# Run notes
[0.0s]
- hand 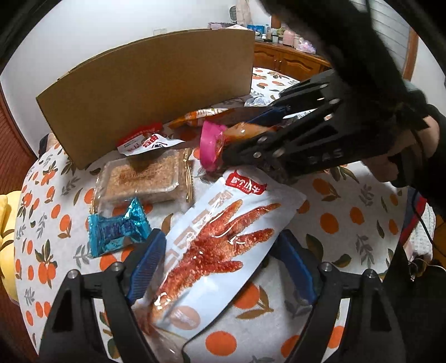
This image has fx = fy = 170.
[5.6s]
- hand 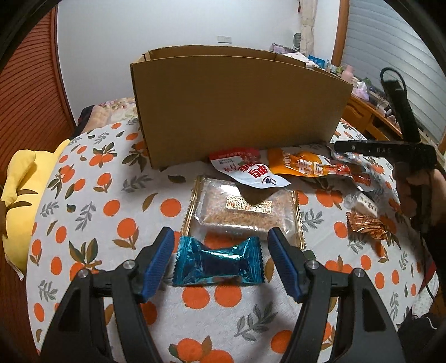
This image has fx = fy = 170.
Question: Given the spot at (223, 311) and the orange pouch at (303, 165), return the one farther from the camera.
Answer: The orange pouch at (303, 165).

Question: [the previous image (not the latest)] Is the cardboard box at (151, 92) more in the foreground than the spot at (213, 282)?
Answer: No.

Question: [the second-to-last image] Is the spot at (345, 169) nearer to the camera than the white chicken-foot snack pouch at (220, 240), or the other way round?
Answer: The white chicken-foot snack pouch at (220, 240).

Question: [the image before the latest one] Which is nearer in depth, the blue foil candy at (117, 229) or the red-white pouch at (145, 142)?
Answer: The blue foil candy.

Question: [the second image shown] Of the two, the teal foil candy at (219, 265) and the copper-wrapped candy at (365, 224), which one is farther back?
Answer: The copper-wrapped candy.

